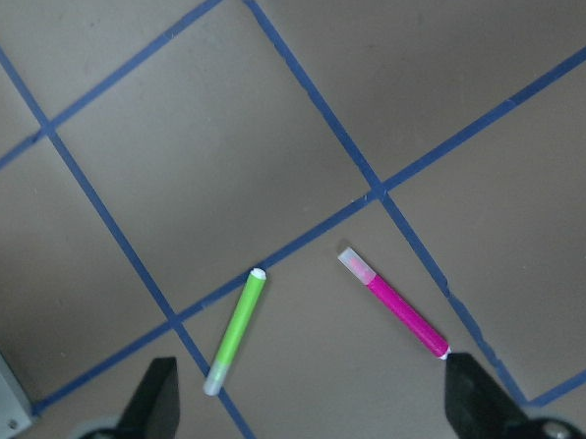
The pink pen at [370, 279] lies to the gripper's right.
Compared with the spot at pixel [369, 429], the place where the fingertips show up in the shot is higher.
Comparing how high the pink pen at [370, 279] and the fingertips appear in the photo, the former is higher.
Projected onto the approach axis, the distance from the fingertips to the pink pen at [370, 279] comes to 25 cm.
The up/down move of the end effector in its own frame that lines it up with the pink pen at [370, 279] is 4 cm down.
